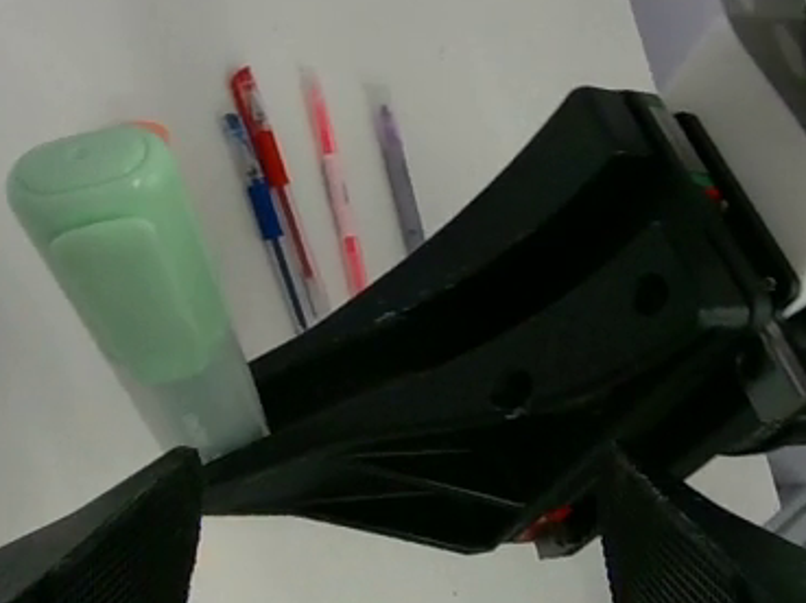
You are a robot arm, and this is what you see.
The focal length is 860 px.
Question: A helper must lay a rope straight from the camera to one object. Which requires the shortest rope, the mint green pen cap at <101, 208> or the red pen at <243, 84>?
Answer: the mint green pen cap

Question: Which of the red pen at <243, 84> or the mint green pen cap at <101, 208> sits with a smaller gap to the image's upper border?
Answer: the red pen

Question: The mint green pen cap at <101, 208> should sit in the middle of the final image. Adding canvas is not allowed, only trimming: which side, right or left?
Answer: right

